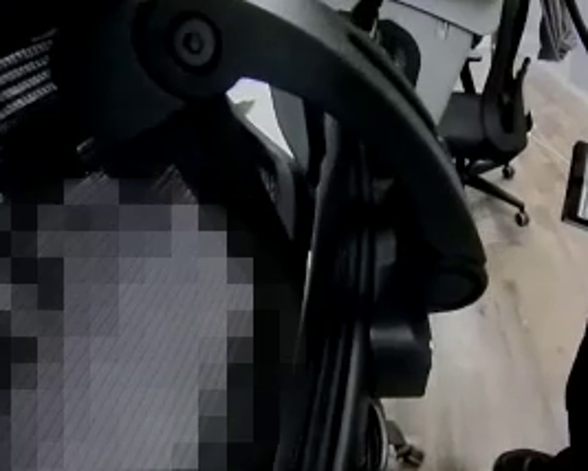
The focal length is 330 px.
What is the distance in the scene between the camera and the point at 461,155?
1.332 metres

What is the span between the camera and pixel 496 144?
1.221 meters

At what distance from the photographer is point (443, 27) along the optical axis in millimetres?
157

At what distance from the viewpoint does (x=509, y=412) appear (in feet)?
3.103

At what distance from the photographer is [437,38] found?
0.524 feet

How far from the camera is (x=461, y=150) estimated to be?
4.300ft
